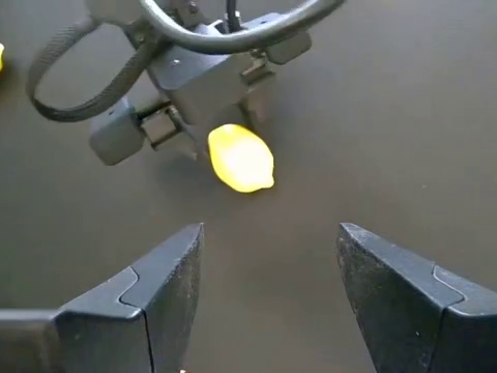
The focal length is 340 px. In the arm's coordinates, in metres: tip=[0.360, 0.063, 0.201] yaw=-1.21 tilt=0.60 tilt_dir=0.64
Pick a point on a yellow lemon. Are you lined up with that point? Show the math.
Yellow lemon: at (240, 154)
Going straight down, the gripper lands at: (301, 254)
Error right in the image ≈ -0.048 m
Error up in the image ≈ 0.084 m
Image right, in the arm's axes = (cos(yaw), sin(yaw)) = (cos(-1.21), sin(-1.21)) = (0.353, -0.936)
Image up, in the arm's axes = (-sin(yaw), cos(yaw)) = (0.936, 0.353)
Move = error right × image right + error up × image up = -0.048 × (0.353, -0.936) + 0.084 × (0.936, 0.353) = (0.062, 0.075) m
New position = tip + move = (0.360, 0.063) + (0.062, 0.075) = (0.422, 0.138) m
Length of the move = √(0.062² + 0.075²) = 0.097 m
Lined up (within 0.02 m)? 0.097 ≥ 0.02, so no
